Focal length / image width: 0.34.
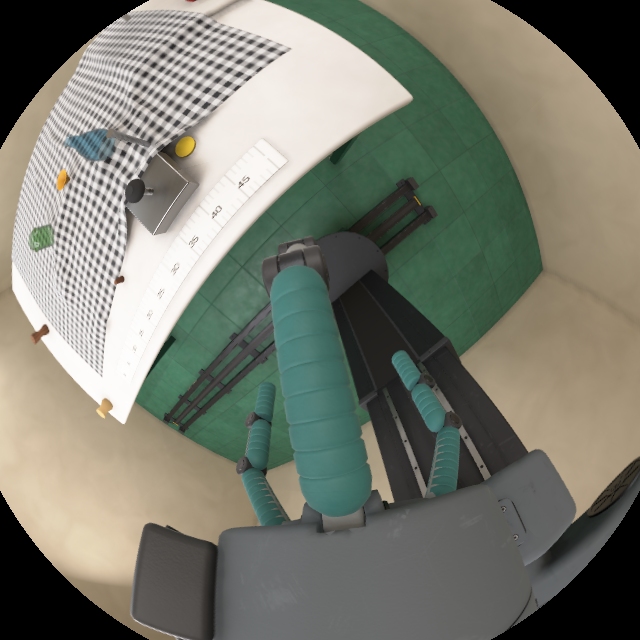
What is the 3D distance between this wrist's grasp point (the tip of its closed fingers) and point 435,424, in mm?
105

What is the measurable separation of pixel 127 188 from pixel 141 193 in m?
0.033

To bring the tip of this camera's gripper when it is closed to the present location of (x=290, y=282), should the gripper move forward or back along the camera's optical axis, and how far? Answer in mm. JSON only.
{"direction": "back", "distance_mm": 123}

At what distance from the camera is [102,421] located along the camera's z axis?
1.172 m

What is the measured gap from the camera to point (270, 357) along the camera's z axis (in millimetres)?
1457

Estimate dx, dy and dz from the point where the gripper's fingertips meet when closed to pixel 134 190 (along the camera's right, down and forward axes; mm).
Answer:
(-335, -248, 64)

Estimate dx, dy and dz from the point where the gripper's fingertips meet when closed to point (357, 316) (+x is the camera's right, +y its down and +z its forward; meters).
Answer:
(0.131, -0.030, 0.603)

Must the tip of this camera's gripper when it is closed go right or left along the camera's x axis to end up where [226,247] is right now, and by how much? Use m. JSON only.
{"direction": "left", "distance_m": 0.207}

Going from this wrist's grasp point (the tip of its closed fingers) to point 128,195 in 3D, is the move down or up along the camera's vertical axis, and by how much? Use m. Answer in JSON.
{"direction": "up", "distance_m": 0.241}

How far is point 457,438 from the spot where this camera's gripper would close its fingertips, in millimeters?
122

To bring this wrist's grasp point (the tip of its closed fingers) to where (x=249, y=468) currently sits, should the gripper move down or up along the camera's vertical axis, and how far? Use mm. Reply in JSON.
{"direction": "down", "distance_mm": 81}

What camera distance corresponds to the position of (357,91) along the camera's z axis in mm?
279

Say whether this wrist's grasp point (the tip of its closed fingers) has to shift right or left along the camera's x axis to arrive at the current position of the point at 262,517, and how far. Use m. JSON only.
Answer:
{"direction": "left", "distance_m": 0.033}

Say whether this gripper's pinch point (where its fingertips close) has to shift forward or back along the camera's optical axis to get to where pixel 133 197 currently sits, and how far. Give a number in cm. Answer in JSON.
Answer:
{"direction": "forward", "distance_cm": 7.2}

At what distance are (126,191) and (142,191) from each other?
0.035 metres

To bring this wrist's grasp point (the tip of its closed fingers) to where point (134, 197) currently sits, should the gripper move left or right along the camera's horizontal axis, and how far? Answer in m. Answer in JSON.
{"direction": "left", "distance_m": 0.339}

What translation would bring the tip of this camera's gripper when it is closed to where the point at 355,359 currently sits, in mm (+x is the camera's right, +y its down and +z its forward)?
(99, 97, 447)

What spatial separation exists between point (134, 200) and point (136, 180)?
3.9 centimetres

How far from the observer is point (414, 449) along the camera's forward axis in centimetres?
31.9

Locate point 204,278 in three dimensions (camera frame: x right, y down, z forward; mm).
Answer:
(-270, -97, 457)
